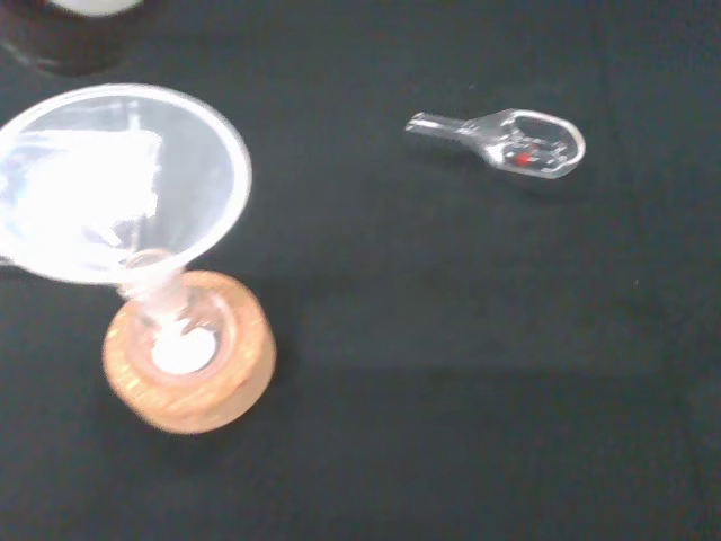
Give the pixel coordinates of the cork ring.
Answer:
(190,367)

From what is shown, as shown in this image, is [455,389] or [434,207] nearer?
[455,389]

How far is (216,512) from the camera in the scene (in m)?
0.326

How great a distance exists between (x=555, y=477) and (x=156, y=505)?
0.190m

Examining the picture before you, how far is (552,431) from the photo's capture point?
340mm

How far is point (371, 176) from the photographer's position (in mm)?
428

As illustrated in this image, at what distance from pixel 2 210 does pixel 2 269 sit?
0.596ft

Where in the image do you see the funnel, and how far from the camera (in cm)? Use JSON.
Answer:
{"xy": [117, 186], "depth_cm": 26.9}

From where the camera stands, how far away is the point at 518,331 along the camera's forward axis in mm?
369

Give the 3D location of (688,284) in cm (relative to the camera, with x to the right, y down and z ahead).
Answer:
(17.8, 0.7, 38.1)

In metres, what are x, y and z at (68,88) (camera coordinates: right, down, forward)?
(-0.203, -0.126, 0.478)

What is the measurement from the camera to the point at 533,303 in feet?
1.237

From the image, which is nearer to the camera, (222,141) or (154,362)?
(222,141)

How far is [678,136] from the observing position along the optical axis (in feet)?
1.432

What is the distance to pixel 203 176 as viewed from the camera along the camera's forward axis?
25.9cm

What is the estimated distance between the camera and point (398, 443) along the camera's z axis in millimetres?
339

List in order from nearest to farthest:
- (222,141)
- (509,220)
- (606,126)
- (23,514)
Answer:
1. (222,141)
2. (23,514)
3. (509,220)
4. (606,126)

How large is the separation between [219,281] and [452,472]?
0.150 meters

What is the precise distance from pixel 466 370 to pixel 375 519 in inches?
3.46
